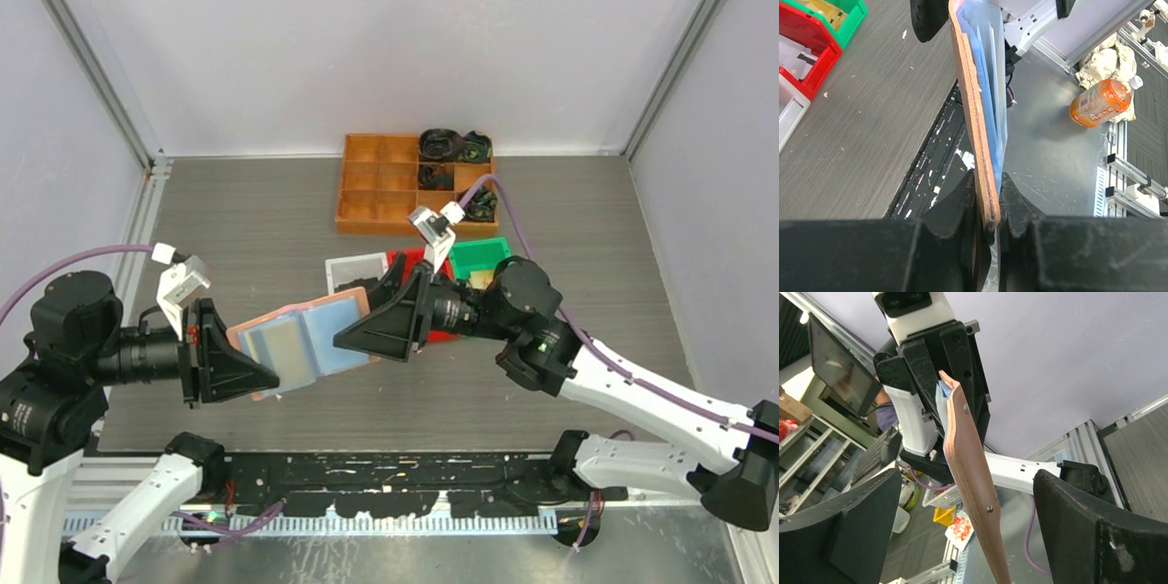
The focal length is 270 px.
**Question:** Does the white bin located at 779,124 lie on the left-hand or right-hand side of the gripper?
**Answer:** left

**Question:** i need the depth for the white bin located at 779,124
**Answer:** 0.391 m

